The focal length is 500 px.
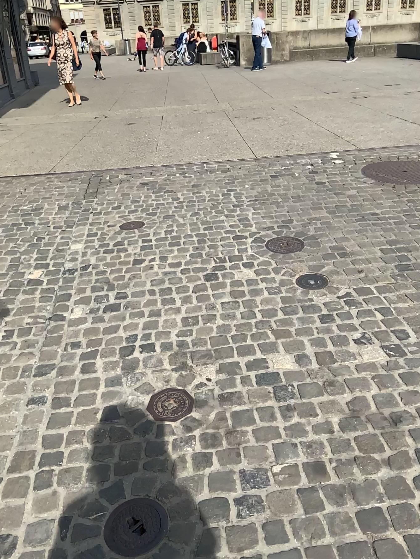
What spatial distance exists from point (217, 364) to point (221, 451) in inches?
20.3

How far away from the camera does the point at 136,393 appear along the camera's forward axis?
2.21m

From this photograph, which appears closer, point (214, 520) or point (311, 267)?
point (214, 520)

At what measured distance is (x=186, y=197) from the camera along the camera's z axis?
4.30 meters

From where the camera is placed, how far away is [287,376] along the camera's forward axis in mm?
2229

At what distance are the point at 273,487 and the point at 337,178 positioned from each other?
3.24 m

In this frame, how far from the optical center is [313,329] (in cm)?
252

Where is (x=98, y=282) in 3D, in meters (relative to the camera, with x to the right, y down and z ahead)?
(-0.68, 0.02, 3.09)

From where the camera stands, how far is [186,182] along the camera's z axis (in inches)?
182

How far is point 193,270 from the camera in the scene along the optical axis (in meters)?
3.14

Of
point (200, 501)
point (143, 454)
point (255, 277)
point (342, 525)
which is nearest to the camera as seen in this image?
point (342, 525)

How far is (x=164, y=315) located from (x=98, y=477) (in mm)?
1050

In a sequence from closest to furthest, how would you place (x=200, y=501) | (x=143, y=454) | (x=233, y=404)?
(x=200, y=501)
(x=143, y=454)
(x=233, y=404)

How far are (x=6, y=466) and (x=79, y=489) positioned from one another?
1.06 ft

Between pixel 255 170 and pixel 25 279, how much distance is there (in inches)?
97.7

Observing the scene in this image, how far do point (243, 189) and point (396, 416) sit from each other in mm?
2741

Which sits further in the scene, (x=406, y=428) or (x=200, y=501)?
(x=406, y=428)

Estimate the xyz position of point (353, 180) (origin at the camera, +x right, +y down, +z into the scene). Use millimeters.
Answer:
(1239, -852, 4328)

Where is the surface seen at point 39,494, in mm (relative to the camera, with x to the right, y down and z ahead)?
(-598, 756, 1777)

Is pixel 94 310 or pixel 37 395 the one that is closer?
pixel 37 395

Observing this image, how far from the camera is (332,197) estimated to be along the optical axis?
4.04 meters

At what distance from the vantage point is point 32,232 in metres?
3.77

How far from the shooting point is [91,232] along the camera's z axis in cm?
374
